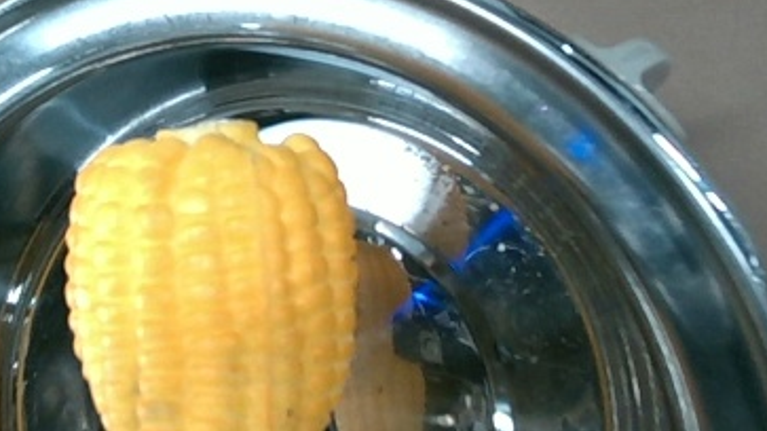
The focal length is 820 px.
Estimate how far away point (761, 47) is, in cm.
27.2
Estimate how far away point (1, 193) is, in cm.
21.7
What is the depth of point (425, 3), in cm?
16.6
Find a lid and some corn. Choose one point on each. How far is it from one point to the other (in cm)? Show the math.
Lid: pixel (569, 349), depth ≈ 20.9 cm
Corn: pixel (214, 248), depth ≈ 13.0 cm
Offset across the image ≈ 9.2 cm
Depth offset = 20.9 − 13.0 = 7.9 cm
Total distance = √(offset across the image² + depth offset²) = √(9.2² + 7.9²) = 12.1 cm
